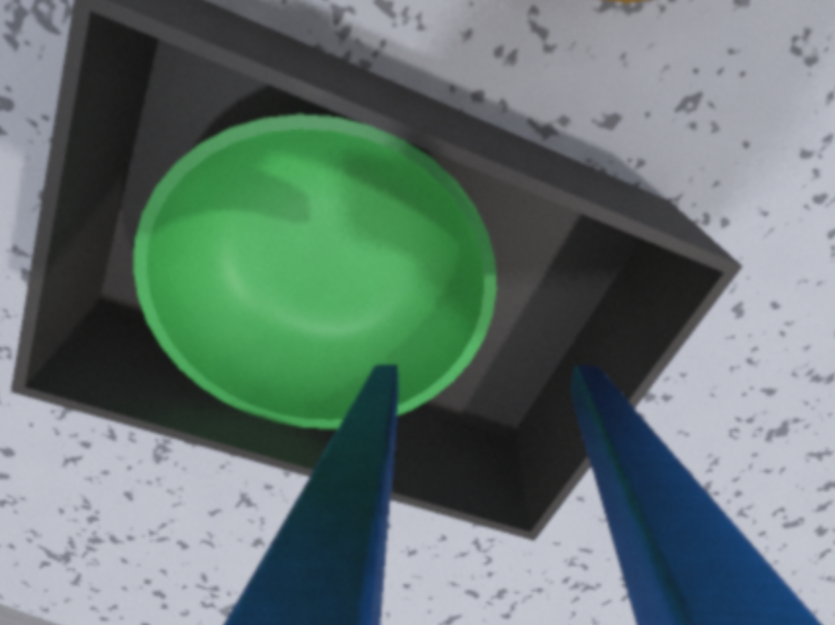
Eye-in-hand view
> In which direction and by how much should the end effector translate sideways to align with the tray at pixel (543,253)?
2.1 cm to the right
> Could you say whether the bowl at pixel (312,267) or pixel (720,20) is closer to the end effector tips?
the bowl
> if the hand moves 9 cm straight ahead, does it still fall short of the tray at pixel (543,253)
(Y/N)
N
